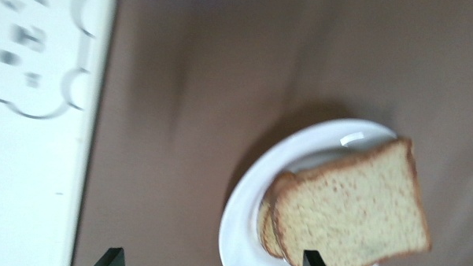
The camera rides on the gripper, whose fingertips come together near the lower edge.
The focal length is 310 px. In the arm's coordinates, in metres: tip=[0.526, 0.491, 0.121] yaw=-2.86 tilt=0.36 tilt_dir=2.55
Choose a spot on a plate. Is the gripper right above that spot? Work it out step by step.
Plate: pixel (245, 260)
Spot straight below the gripper: (189, 159)
Offset right in the picture ≈ 0.049 m
Offset up in the picture ≈ -0.112 m
Picture right, in the arm's axes = (cos(yaw), sin(yaw)) = (cos(-2.86), sin(-2.86)) = (-0.961, -0.278)
Picture up, in the arm's axes = (-sin(yaw), cos(yaw)) = (0.278, -0.961)
Move = offset right · picture right + offset up · picture up = 0.049 · (-0.961, -0.278) + (-0.112) · (0.278, -0.961) = (-0.078, 0.094) m
New position = tip + move = (0.526, 0.491) + (-0.078, 0.094) = (0.448, 0.585) m
Length of the move = √((-0.078)² + 0.094²) = 0.122 m
Lined up (within 0.02 m)? 0.122 ≥ 0.02, so no
